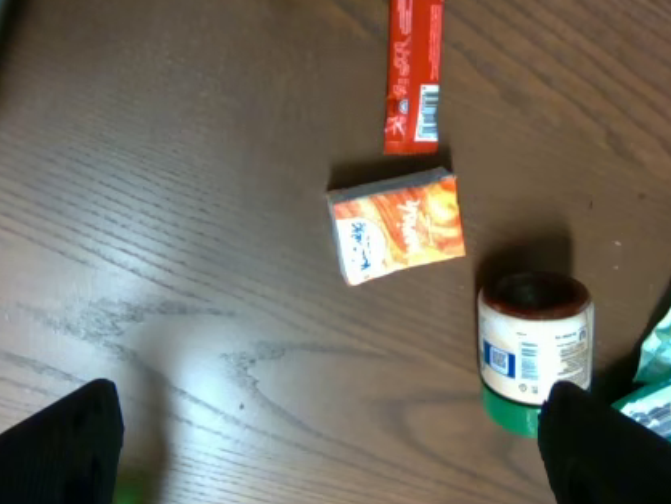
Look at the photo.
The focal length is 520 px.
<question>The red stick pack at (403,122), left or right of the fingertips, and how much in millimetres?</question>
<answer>right 45</answer>
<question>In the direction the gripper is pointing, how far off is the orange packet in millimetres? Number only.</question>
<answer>195</answer>
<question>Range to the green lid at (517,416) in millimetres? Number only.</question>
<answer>318</answer>
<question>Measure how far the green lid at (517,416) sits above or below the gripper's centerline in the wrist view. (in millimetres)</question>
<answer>down 172</answer>
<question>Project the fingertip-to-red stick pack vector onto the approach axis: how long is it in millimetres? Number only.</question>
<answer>226</answer>
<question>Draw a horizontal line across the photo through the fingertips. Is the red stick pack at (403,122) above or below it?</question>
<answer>above</answer>
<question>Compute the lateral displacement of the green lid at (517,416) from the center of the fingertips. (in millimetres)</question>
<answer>right 118</answer>
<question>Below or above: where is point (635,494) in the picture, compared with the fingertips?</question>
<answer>below</answer>
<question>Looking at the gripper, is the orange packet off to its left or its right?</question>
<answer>right</answer>
